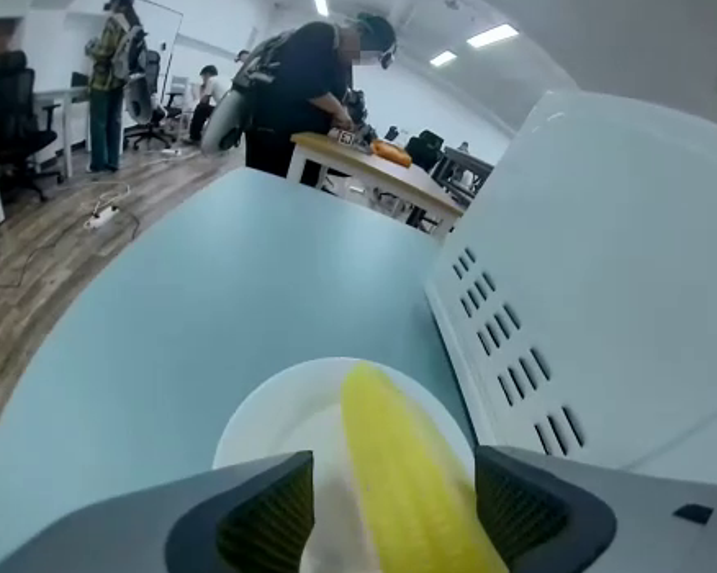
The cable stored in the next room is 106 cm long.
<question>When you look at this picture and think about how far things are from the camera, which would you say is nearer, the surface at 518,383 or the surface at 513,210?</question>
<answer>The surface at 518,383.</answer>
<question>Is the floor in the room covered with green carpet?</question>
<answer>No, it isn't.</answer>
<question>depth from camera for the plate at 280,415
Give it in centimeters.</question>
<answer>11.7 centimeters.</answer>
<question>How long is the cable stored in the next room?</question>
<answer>The cable stored in the next room is 106 cm long.</answer>
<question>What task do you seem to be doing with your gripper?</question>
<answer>You seem to be picking up a yellow corn cob from a white dish or placing it there.</answer>
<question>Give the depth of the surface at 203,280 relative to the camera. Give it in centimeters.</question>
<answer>18.8 centimeters.</answer>
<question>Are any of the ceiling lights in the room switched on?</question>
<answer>Yes, they are.</answer>
